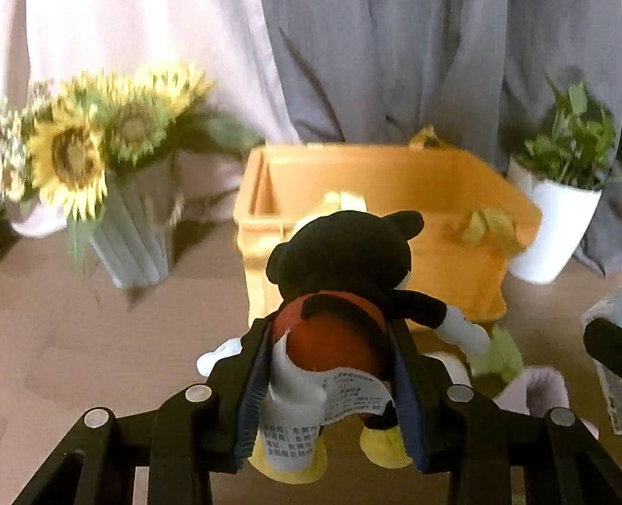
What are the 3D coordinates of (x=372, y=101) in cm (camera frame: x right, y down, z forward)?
(8.3, -20.6, 44.6)

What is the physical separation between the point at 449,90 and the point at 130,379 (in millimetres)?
509

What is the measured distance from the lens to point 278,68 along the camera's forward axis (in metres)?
0.48

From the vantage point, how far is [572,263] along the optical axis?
459 millimetres

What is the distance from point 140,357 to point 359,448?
23.6cm

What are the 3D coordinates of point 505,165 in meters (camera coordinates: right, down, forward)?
(0.343, -0.152, 0.540)

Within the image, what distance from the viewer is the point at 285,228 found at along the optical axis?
0.897ft

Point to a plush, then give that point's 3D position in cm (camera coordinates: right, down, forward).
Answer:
(350, 285), at (1.3, 1.1, 11.7)

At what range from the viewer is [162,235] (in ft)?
1.31

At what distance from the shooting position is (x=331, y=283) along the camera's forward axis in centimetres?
11.8

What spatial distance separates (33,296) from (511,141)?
79.1cm

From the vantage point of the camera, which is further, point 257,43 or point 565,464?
point 257,43

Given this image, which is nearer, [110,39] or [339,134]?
[110,39]

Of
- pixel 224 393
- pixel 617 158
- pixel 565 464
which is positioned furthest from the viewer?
pixel 617 158

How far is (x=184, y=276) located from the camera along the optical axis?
0.44m

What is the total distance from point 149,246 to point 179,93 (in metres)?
0.18

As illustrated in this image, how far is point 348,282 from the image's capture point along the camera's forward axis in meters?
0.12

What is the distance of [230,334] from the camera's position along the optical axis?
36.4 cm
